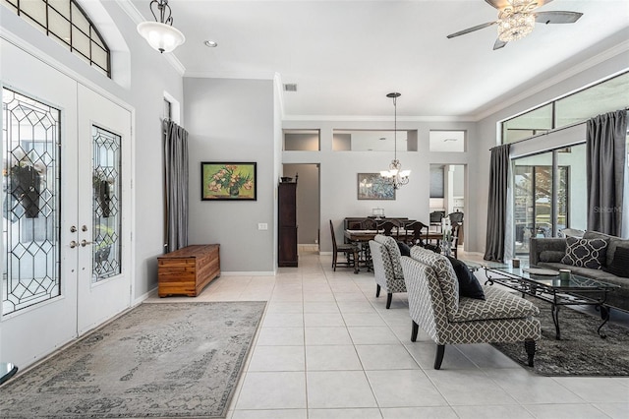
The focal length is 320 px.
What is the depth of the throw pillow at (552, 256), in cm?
464.5
